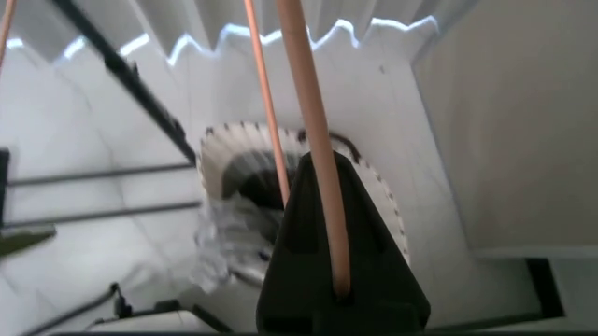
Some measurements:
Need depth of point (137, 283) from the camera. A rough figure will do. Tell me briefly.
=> Maybe 993 millimeters.
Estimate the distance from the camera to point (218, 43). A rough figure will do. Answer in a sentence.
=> I'd say 1219 millimeters.
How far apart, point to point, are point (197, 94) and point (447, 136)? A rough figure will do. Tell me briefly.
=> Estimated: 968 millimeters.
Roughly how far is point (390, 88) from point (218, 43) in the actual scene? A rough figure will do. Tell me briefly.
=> About 727 millimeters apart.
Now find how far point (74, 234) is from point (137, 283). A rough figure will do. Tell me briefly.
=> approx 276 millimeters
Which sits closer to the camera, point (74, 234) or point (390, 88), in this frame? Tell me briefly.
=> Point (74, 234), I think.
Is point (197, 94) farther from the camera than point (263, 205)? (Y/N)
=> Y.
